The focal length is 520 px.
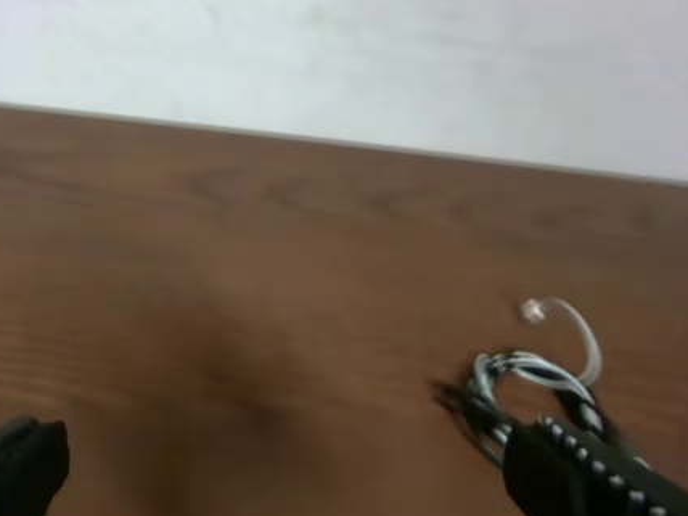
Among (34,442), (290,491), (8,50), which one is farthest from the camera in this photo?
(8,50)

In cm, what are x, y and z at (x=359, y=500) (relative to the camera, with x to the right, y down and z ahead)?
(1.0, 16.7, 35.9)

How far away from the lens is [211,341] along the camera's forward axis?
16.21 inches

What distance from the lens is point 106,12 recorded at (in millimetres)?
486

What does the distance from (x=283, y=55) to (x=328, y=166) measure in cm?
12.8

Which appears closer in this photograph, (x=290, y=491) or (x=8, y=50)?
(x=290, y=491)

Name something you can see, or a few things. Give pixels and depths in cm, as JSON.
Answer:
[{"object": "coil", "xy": [536, 373], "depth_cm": 45.6}]

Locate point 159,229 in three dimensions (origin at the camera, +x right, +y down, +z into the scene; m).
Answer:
(-0.173, -0.027, 0.477)

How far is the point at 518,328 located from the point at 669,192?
14.83 inches

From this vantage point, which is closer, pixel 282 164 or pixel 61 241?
pixel 61 241

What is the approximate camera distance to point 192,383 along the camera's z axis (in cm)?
38.4

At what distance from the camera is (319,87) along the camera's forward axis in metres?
0.573

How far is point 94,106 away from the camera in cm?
55.7

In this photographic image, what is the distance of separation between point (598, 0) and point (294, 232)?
1.242ft

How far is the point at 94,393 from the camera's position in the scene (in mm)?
360

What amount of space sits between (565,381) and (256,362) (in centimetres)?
25.4

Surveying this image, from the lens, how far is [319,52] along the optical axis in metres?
0.544

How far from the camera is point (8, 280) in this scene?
0.402m
